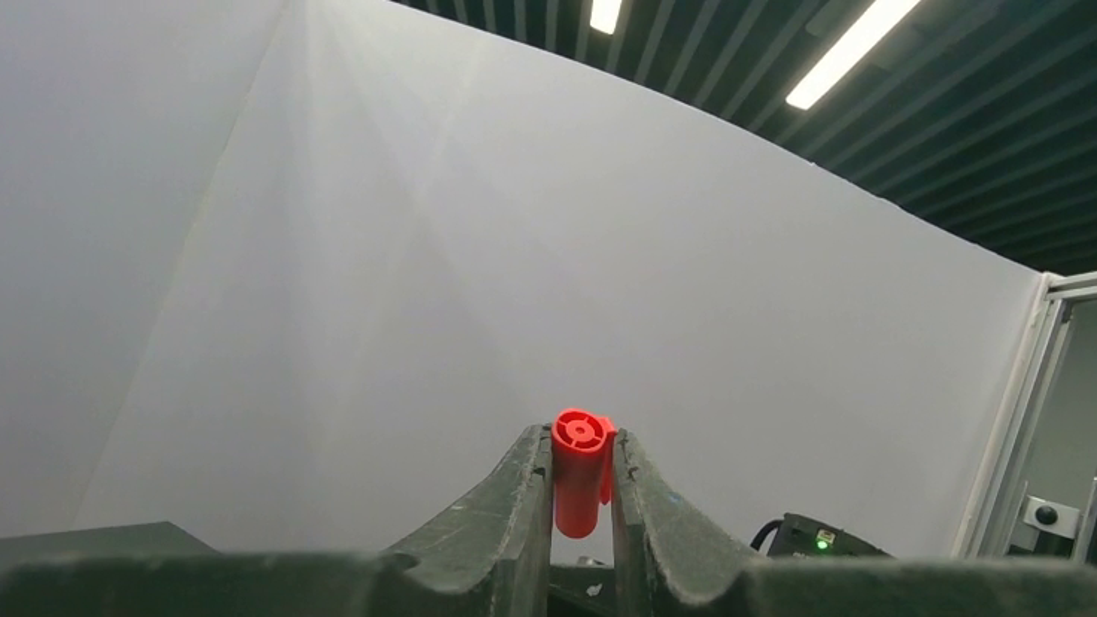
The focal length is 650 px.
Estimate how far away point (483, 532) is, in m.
0.085
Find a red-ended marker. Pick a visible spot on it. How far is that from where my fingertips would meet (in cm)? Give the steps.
Where the fingertips would meet: at (580, 440), depth ≈ 14.9 cm
Red-ended marker: at (582, 431), depth ≈ 13.4 cm
Ahead = object depth − fingertip depth = 13.4 − 14.9 = -1.5 cm
Right of the fingertips ≈ 0.1 cm
Down from the fingertips ≈ -0.4 cm
Total distance = √(ahead² + right² + down²) = √((-1.5)² + 0.1² + (-0.4)²) = 1.6 cm
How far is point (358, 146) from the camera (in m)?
0.763
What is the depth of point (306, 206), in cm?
75.6
